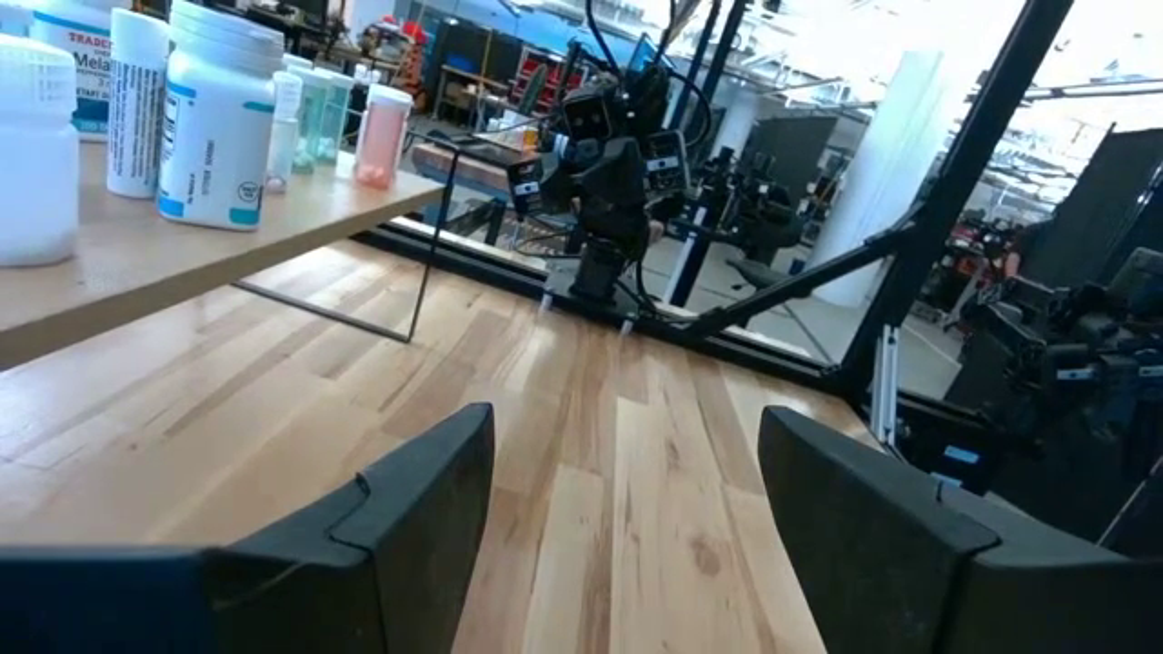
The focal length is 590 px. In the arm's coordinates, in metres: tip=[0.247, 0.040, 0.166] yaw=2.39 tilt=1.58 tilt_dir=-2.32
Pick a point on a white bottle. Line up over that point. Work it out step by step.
White bottle: pixel (228, 53)
Going straight down, the gripper lands: below the image
Error right in the image ≈ -0.168 m
Error up in the image ≈ 0.152 m
Image right, in the arm's axes = (cos(yaw), sin(yaw)) = (cos(2.39), sin(2.39)) = (-0.731, 0.683)
Image up, in the arm's axes = (-sin(yaw), cos(yaw)) = (-0.683, -0.731)
Move = error right × image right + error up × image up = -0.168 × (-0.731, 0.683) + 0.152 × (-0.683, -0.731) = (0.019, -0.226) m
Goal = tip + move = (0.247, 0.040) + (0.019, -0.226) = (0.266, -0.186) m
Distance to move = √(0.019² + (-0.226)²) = 0.227 m
Lined up before moving (within 0.02 m)? 0.227 ≥ 0.02, so no
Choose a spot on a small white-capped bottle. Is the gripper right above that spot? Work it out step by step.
Small white-capped bottle: pixel (293, 97)
Going straight down, the gripper lands: below the image
Error right in the image ≈ -0.184 m
Error up in the image ≈ 0.243 m
Image right, in the arm's axes = (cos(yaw), sin(yaw)) = (cos(2.39), sin(2.39)) = (-0.731, 0.683)
Image up, in the arm's axes = (-sin(yaw), cos(yaw)) = (-0.683, -0.731)
Move = error right × image right + error up × image up = -0.184 × (-0.731, 0.683) + 0.243 × (-0.683, -0.731) = (-0.031, -0.303) m
Goal = tip + move = (0.247, 0.040) + (-0.031, -0.303) = (0.216, -0.263) m
Distance to move = √((-0.031)² + (-0.303)²) = 0.305 m
Lined up (within 0.02 m)? 0.305 ≥ 0.02, so no
